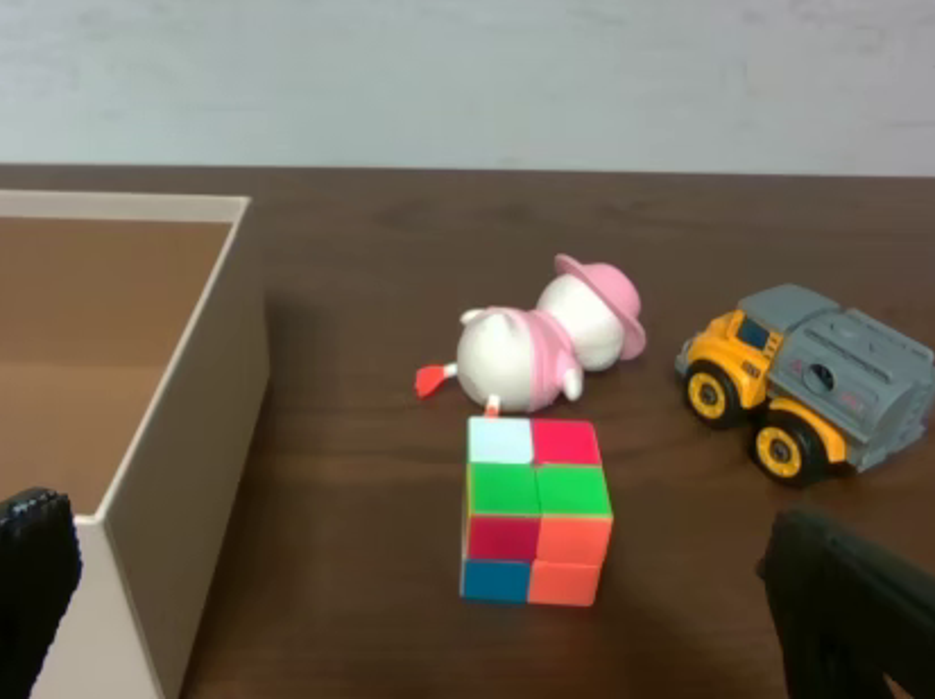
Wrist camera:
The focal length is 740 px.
Q: Which is safer from a crop that removes the bottom part of the photo, the truck or the coloured cube at (539, 505)?
A: the truck
Q: In standard image pixel coordinates, would the check x(the truck) < x(the coloured cube at (539, 505)) pass?
A: no
Q: To drag a cursor across this photo from the truck to the coloured cube at (539, 505), which way would you move the mouse, left or right?
A: left
